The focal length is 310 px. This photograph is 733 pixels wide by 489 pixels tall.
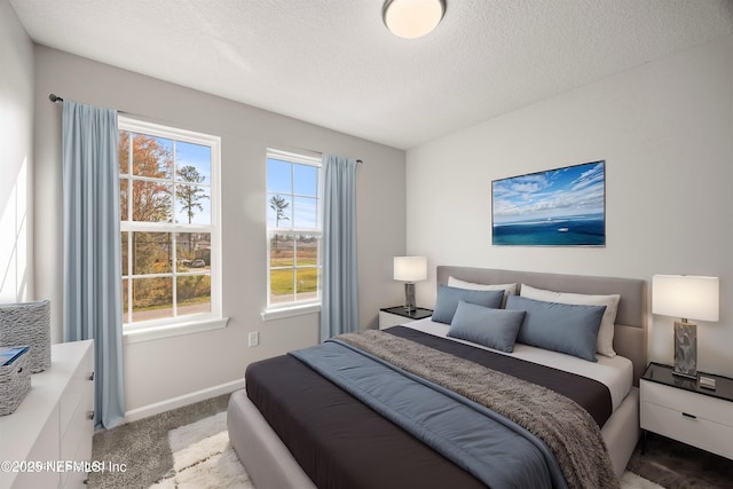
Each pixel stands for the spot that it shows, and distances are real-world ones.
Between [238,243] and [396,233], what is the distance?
2048 mm

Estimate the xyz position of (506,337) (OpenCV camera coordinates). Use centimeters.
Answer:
(104, 69, 233)

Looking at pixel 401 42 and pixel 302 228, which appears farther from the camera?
pixel 302 228

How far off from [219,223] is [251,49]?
1.46 meters

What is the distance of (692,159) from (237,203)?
3535mm

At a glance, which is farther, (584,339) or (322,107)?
(322,107)

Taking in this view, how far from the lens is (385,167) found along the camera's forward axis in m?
4.07

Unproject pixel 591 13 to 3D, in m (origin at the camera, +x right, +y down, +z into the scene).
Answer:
(1.30, -1.33, 1.80)

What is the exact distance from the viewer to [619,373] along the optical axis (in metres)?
2.00

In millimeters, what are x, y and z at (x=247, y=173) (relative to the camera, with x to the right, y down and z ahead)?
(-1127, -675, 2977)

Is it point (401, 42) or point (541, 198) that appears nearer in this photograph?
point (401, 42)

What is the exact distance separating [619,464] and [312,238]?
3.01 meters

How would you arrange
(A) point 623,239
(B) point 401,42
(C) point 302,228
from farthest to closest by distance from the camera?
1. (C) point 302,228
2. (A) point 623,239
3. (B) point 401,42

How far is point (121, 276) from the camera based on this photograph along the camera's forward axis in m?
2.42

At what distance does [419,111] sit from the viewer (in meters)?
3.10

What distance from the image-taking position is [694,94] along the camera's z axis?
2.14m

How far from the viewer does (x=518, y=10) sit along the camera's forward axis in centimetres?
178

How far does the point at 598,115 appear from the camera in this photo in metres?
2.55

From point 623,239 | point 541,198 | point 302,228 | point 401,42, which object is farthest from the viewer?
point 302,228

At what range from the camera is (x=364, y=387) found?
1700 millimetres

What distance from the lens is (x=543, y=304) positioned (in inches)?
97.0

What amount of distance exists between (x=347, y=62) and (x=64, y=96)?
201 centimetres

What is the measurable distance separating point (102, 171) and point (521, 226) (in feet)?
11.6
